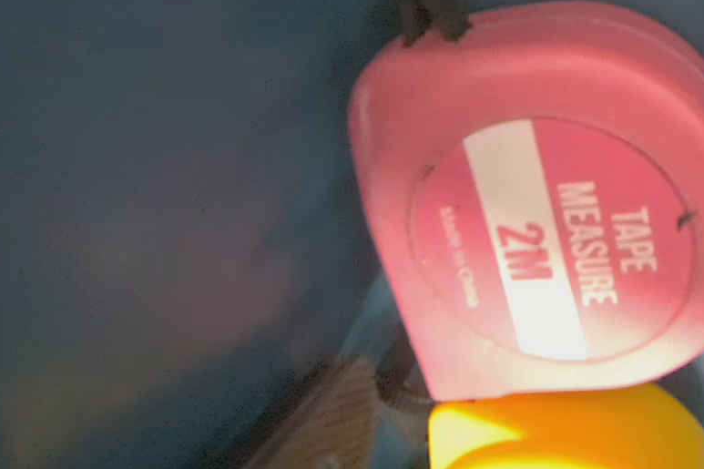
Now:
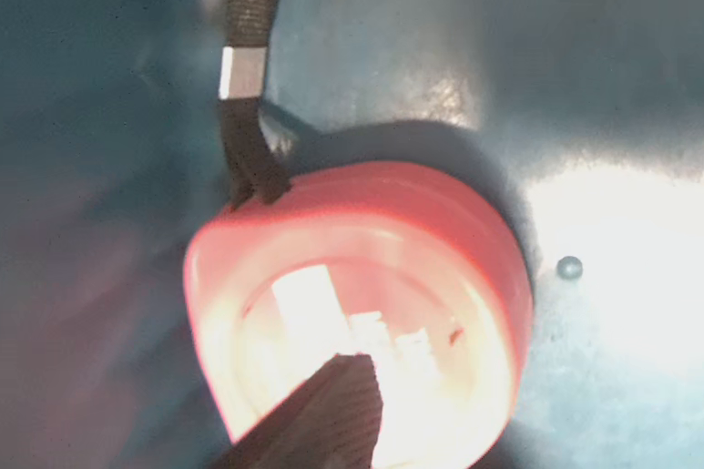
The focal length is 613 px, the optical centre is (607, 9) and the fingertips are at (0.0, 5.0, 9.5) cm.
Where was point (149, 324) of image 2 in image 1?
[306, 180]
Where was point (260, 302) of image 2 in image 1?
[445, 161]
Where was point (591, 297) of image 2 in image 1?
out of view
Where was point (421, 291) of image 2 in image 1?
[646, 164]
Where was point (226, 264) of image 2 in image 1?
[402, 111]
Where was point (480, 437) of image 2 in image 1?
[694, 337]
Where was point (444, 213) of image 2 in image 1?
[674, 70]
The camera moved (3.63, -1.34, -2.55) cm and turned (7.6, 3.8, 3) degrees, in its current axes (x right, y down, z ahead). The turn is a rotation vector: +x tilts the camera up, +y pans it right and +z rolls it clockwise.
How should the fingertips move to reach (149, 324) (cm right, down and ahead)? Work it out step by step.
Match in image 1: (306, 180)
Lens distortion: small
With the camera's turn undone = (306, 180) rotated by (-7.6, -3.8, -3) degrees = (249, 298)
Parallax in x = 249 − 149 = 100 px
Pixels from centre = 249 − 607 = -358 px
Depth = (focal length × move right − pixels from centre × move ahead) / parallax = (613 × 3.63 − (-358) × (-2.55)) / 100 = (2225.19 − 912.9) / 100 = 1312.29 / 100 = 13.1 cm
Right of the camera ≈ -9.9 cm
Down from the camera ≈ 6.4 cm
Offset = (right, down, depth) − fingertips = (-9.9, 6.4, 13.1) − (0.0, 5.0, 9.5) = (-9.9, 1.4, 3.6) cm
Between the fingers? no
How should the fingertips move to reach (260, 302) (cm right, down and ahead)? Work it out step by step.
Match in image 1: (445, 161)
Lens distortion: small
With the camera's turn undone = (445, 161) rotated by (-7.6, -3.8, -3) degrees = (403, 265)
Parallax in x = 403 − 260 = 143 px
Pixels from centre = 403 − 607 = -204 px
Depth = (focal length × move right − pixels from centre × move ahead) / parallax = (613 × 3.63 − (-204) × (-2.55)) / 143 = (2225.19 − 520.2) / 143 = 1704.99 / 143 = 11.9 cm
Right of the camera ≈ -6.8 cm
Down from the camera ≈ 5.4 cm
Offset = (right, down, depth) − fingertips = (-6.8, 5.4, 11.9) − (0.0, 5.0, 9.5) = (-6.8, 0.4, 2.4) cm
Between the fingers? no
